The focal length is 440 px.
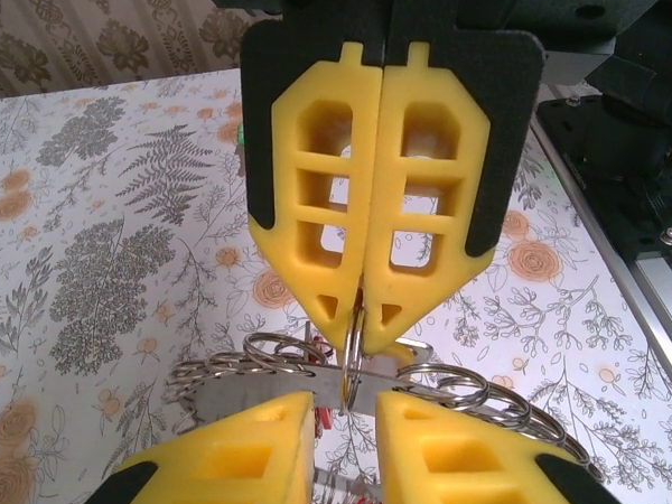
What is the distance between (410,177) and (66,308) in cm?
36.3

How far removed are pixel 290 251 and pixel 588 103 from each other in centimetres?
46.6

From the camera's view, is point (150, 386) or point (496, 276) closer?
point (150, 386)

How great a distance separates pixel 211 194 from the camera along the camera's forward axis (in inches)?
16.58

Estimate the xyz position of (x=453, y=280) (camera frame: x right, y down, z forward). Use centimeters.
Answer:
(2.4, 0.6, 9.1)

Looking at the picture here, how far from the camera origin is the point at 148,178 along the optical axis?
1.462 feet

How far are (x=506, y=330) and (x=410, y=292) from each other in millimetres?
242

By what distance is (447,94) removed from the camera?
7.7cm

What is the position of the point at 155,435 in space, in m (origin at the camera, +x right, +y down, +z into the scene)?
(-0.119, 0.120, 0.285)

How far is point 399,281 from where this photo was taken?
0.093 m

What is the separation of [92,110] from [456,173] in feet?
1.905

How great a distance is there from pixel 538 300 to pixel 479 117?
27.7cm

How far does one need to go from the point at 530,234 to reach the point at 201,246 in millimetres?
279

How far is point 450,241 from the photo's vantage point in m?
0.087

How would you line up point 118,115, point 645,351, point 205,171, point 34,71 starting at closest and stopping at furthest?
1. point 645,351
2. point 205,171
3. point 118,115
4. point 34,71

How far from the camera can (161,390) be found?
303 mm

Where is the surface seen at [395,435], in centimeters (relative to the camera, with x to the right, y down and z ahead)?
(1.0, 3.0, 7.1)

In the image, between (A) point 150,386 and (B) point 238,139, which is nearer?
(A) point 150,386

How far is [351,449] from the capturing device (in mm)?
268

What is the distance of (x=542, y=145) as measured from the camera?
0.421 meters

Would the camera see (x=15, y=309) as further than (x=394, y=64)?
Yes

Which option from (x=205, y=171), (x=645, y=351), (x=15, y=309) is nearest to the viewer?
(x=645, y=351)

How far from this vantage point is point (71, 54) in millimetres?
591
